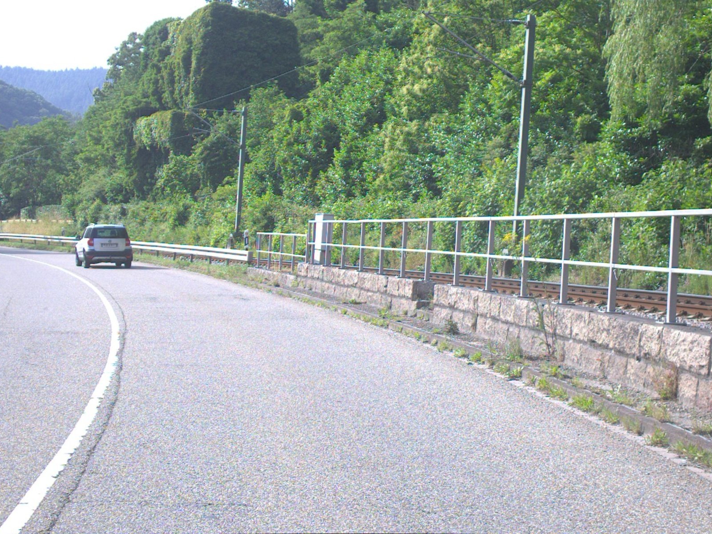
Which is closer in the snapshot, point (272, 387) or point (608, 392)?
point (608, 392)

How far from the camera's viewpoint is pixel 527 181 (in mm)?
49095

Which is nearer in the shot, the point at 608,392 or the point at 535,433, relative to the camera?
the point at 535,433

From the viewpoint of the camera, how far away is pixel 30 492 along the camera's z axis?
9.12 metres

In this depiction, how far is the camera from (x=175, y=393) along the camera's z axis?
1465cm

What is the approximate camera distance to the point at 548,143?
176 feet

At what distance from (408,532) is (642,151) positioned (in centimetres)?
3606

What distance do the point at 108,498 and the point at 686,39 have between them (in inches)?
1242

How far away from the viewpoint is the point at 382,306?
2791cm

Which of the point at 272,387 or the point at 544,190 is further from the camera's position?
the point at 544,190

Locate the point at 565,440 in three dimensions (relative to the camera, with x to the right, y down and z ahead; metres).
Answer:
(1.57, 1.29, 11.44)

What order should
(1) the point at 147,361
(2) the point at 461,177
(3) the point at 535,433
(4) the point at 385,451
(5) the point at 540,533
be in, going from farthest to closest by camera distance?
1. (2) the point at 461,177
2. (1) the point at 147,361
3. (3) the point at 535,433
4. (4) the point at 385,451
5. (5) the point at 540,533

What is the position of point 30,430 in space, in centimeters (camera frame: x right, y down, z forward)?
(-254, 127, 1190)

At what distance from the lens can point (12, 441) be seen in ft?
37.0

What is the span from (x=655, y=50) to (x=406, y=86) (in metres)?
34.3

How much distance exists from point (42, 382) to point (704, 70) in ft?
101

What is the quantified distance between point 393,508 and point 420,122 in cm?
5921

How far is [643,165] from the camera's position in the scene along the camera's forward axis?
138ft

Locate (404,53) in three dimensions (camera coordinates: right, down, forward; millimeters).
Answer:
(2313, -10118, 72713)

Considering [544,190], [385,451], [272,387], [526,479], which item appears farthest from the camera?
[544,190]

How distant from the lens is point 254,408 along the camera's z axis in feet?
43.8

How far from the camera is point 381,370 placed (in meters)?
16.9

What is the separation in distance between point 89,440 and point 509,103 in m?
44.1
